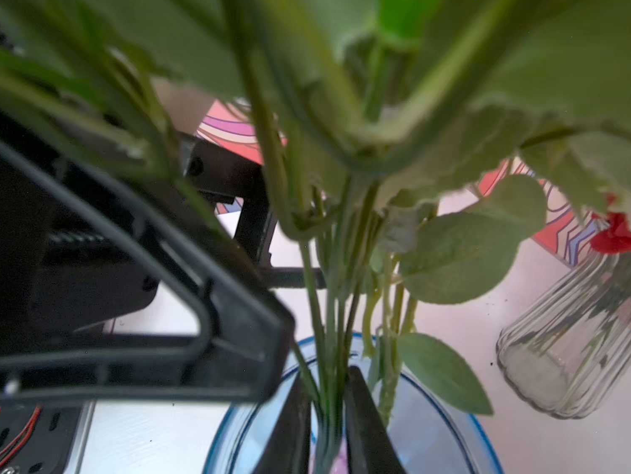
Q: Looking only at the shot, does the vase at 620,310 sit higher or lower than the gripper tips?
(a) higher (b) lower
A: a
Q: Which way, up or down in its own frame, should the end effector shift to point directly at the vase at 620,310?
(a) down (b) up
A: a
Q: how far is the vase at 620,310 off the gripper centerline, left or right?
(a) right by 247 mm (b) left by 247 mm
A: a
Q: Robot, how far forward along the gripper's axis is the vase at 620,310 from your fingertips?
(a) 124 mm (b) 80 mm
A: a
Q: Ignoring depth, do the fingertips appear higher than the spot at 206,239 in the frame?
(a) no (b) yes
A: a
